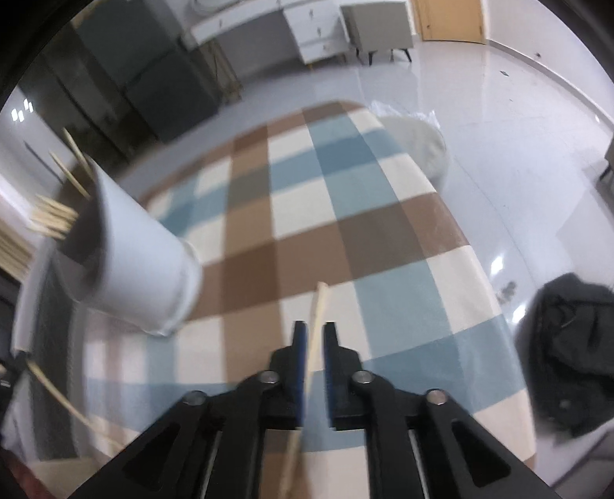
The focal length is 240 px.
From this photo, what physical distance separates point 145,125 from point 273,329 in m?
2.042

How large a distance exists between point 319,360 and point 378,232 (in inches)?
4.63

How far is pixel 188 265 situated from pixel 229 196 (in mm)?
116

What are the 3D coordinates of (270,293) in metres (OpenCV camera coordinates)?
(-0.032, 0.039, 0.207)

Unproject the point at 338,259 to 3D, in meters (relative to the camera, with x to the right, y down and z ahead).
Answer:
(0.026, 0.008, 0.203)

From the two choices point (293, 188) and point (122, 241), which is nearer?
point (122, 241)

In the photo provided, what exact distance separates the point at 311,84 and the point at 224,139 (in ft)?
2.087

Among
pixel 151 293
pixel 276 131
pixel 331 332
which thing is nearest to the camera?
pixel 331 332

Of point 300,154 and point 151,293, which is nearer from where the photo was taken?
point 151,293

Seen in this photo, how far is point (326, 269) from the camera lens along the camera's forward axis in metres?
0.202

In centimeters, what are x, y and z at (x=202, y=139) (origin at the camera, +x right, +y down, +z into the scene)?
(-65.9, -70.4, 131.0)

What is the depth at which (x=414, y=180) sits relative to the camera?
0.718ft

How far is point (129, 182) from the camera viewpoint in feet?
4.879

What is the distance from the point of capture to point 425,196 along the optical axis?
20.5 centimetres

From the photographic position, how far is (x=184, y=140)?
1.435m

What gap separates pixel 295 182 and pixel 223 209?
9.6 centimetres

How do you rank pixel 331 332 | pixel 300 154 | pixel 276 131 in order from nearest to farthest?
pixel 331 332 → pixel 300 154 → pixel 276 131

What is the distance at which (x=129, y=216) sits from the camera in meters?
0.162

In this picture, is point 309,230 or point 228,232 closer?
point 309,230

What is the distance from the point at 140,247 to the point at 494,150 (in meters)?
0.981

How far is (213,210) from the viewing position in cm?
29.4

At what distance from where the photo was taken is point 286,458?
0.430 ft

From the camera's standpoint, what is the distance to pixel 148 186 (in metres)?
1.267
